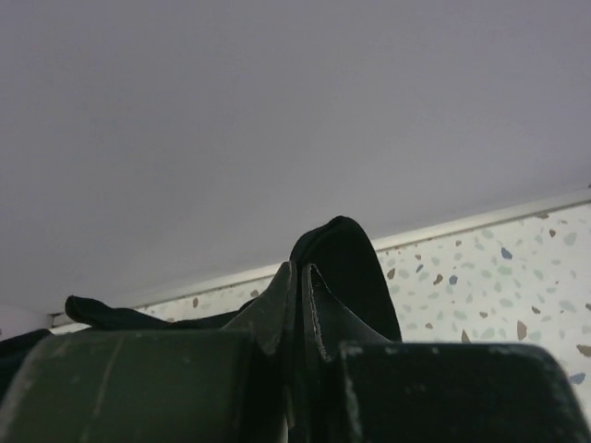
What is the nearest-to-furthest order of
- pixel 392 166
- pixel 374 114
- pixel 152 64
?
pixel 152 64
pixel 374 114
pixel 392 166

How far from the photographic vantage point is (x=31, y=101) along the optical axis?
0.35 m

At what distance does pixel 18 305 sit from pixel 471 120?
92.6 centimetres

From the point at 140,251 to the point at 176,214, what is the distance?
0.448ft

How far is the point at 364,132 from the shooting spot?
0.43 m

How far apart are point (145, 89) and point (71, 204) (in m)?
0.24

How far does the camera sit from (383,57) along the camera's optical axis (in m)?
0.35

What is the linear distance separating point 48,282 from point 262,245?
428 mm

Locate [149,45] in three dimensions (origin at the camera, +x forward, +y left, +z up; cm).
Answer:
(31.7, 13.6, 16.0)

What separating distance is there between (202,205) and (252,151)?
130 mm

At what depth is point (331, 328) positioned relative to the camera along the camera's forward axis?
0.268 ft

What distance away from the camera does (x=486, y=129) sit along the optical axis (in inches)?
17.39

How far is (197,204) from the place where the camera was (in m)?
0.52

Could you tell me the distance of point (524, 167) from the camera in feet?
1.68

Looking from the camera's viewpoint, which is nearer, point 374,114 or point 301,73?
point 301,73

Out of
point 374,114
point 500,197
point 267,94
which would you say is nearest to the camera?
point 267,94

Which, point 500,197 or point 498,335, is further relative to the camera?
point 500,197

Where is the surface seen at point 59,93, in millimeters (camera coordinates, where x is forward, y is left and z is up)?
(349, 237, 130)

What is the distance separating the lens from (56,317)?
82.2 cm

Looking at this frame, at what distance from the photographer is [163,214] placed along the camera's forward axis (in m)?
0.53

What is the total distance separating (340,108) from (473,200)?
0.30 meters

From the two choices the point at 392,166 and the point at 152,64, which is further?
the point at 392,166

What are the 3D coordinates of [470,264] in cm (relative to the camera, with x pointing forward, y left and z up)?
(56.9, -26.4, -5.8)
